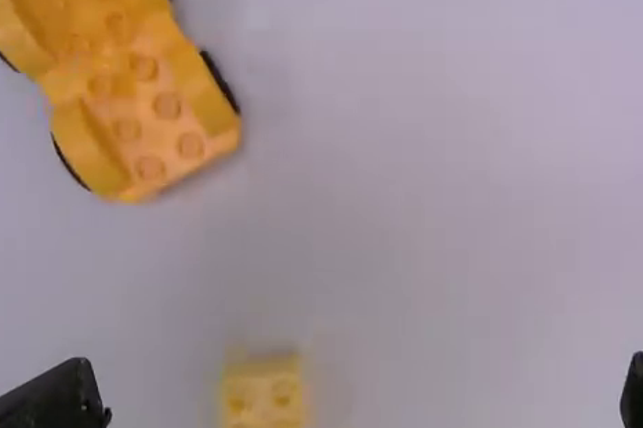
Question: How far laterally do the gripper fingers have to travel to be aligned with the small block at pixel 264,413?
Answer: 1.4in left

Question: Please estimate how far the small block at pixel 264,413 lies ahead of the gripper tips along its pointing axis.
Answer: Around 2.8in

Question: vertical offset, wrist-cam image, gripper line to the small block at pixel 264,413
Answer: 3.4in down

